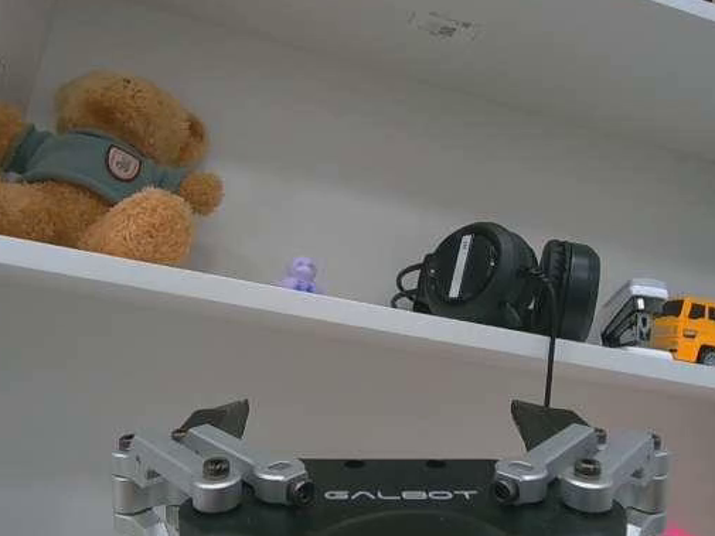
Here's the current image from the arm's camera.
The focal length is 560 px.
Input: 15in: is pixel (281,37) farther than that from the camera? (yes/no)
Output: Yes
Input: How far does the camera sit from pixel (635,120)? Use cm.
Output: 72.9cm or so.
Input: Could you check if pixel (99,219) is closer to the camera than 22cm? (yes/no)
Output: No
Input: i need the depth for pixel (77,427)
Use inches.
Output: The depth is 22.2in.
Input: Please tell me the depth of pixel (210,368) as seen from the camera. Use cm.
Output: That's 60.3cm.
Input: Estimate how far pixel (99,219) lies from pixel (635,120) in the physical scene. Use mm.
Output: Around 656mm.
